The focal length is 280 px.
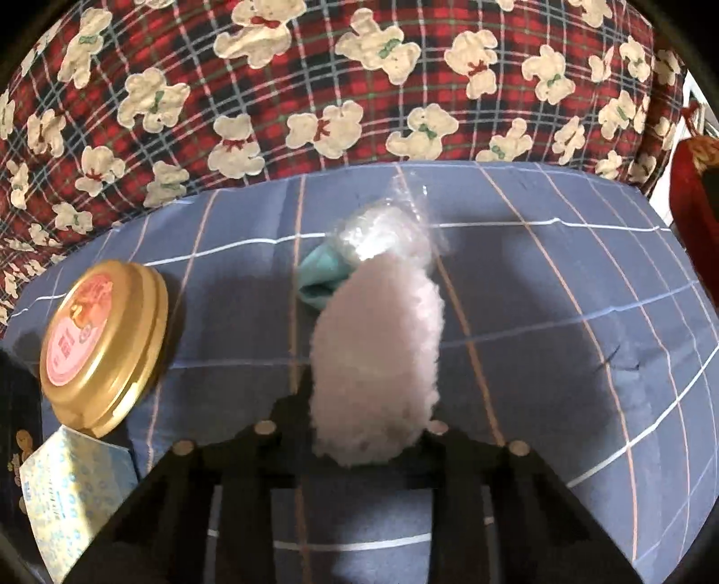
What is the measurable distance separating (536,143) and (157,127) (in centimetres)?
39.8

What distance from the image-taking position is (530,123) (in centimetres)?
20.4

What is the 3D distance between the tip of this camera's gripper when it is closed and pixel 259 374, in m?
0.047

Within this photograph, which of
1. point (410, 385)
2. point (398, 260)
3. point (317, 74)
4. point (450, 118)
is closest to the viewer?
point (410, 385)

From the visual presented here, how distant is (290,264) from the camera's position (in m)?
0.173

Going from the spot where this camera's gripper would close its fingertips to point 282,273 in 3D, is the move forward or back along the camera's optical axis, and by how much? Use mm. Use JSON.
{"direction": "forward", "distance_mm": 40}

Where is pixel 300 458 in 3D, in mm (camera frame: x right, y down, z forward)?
(-14, 41, 66)

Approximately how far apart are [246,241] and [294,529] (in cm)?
18.7

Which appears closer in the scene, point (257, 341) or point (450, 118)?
point (257, 341)

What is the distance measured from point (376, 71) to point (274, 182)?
144mm

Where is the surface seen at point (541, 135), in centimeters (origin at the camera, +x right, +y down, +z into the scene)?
(21.9, -19.9, 21.4)

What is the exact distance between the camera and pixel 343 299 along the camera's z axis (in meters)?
0.084

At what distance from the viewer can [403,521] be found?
87mm

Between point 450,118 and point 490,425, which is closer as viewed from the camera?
point 490,425

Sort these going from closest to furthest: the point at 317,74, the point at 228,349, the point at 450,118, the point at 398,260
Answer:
the point at 398,260 → the point at 228,349 → the point at 317,74 → the point at 450,118

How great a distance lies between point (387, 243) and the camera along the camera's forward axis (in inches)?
5.19

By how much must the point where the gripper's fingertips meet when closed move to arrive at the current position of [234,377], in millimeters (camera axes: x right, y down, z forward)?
(-60, 2, 0)

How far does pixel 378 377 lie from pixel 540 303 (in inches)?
5.27

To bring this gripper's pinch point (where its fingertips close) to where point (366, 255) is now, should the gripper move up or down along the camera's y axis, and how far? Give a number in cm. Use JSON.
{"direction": "up", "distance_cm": 5.9}

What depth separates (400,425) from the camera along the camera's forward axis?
68 millimetres

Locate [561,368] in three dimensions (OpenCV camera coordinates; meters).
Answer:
(0.116, 0.034, 0.116)

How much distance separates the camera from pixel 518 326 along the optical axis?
134 millimetres

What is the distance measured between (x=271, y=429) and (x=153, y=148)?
10.64 inches

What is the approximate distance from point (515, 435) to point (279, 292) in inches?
5.93

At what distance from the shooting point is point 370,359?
7.1 centimetres

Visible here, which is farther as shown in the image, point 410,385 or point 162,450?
point 162,450

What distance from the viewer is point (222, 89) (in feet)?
0.510
